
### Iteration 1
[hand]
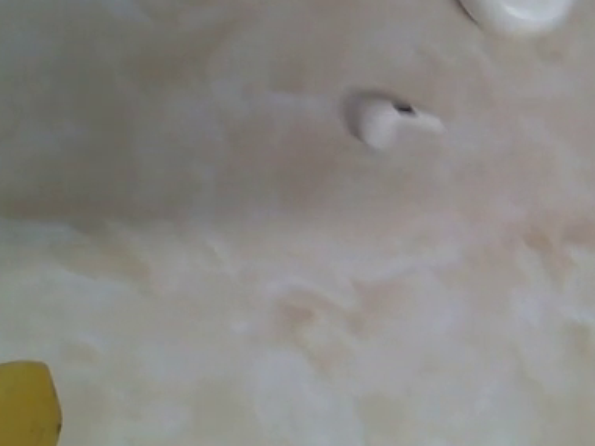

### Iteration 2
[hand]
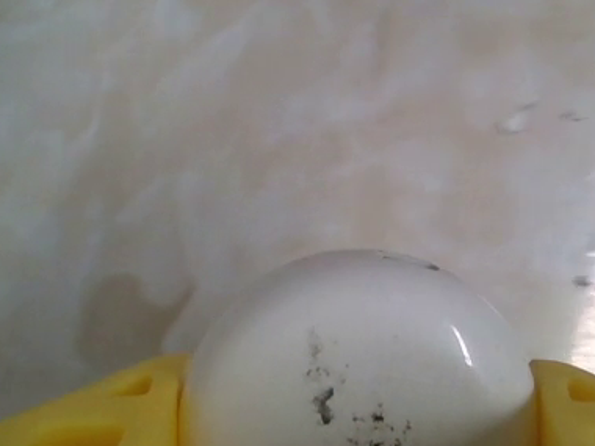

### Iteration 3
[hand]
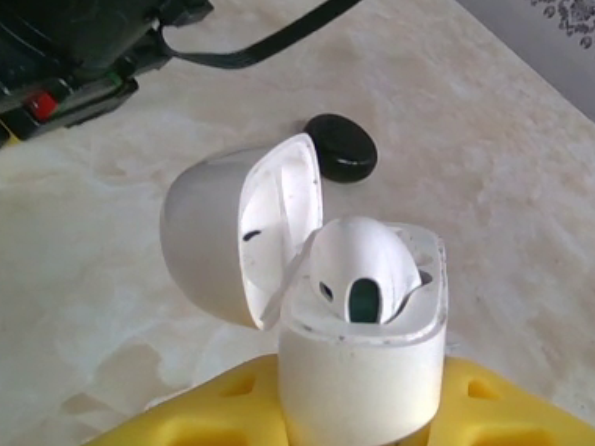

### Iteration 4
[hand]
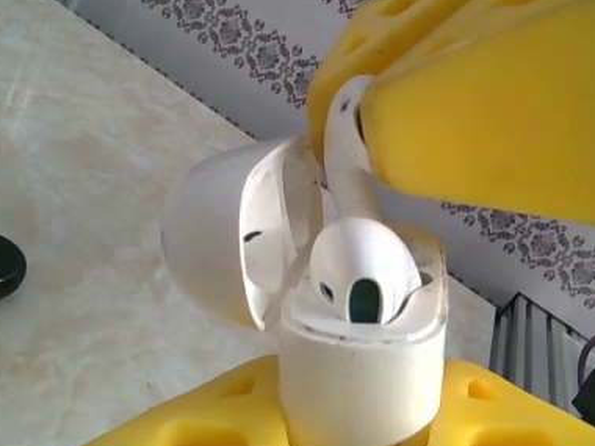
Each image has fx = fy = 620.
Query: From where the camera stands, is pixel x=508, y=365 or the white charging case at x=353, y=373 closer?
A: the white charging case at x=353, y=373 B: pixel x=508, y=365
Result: A
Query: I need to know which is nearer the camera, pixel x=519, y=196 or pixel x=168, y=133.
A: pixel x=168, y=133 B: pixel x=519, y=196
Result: B
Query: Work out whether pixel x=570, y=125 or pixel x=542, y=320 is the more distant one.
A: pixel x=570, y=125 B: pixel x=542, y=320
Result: B
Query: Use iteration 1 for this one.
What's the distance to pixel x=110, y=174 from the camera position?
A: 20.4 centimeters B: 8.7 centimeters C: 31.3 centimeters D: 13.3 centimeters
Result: A
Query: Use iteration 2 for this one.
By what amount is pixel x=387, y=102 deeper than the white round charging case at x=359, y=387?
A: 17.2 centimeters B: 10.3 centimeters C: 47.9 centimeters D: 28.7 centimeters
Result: B
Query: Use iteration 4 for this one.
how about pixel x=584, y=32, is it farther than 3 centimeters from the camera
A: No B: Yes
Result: B
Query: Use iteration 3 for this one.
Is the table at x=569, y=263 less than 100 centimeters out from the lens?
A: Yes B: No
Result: A
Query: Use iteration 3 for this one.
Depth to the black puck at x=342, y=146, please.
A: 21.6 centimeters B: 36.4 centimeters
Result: B
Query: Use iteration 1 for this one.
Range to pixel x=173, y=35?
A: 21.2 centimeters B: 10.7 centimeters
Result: A
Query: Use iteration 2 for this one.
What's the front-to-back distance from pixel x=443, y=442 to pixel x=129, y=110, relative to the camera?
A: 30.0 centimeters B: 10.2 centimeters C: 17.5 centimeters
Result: B
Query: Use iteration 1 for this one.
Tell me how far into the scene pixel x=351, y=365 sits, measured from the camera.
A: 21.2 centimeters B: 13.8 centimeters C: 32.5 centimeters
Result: A
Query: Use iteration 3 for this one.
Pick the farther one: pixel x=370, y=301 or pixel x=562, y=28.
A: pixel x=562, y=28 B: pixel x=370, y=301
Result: A
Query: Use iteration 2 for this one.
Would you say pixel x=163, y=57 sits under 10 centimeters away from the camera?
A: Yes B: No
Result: B
